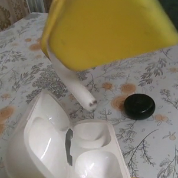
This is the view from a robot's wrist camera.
Prompt: Could you work out the distance between the surface at (22, 85) and the white earbud seen at (76, 85)?
Response: 39.1 centimetres

Prompt: Compute the depth of the white earbud seen at (76, 85) in camera coordinates.
Response: 9.0 centimetres

Prompt: Find the depth of the surface at (147, 80).
Response: 42.8 centimetres

